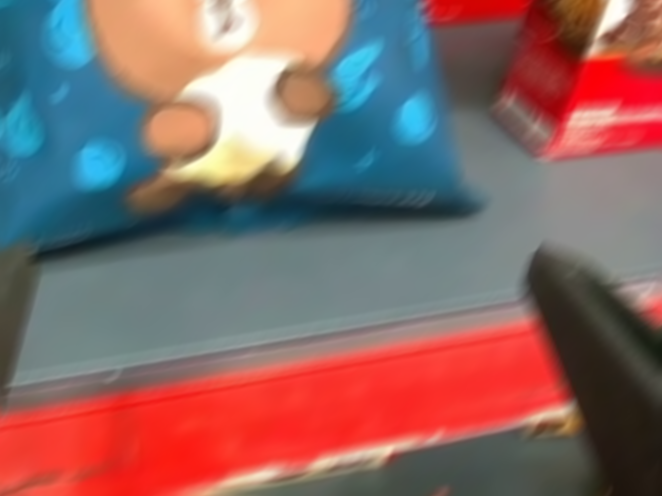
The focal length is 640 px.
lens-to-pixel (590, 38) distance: 0.29 meters.
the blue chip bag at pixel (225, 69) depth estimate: 0.22 meters.
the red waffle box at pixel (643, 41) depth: 0.30 meters.
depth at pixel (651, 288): 0.26 meters.
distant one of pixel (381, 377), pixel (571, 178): Pixel (571, 178).
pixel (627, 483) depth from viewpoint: 0.09 meters.
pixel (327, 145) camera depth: 0.23 meters.
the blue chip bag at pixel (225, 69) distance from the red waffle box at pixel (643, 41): 0.19 meters.
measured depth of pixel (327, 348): 0.22 meters.
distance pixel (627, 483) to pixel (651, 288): 0.18 meters.
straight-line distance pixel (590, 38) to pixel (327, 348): 0.18 meters.
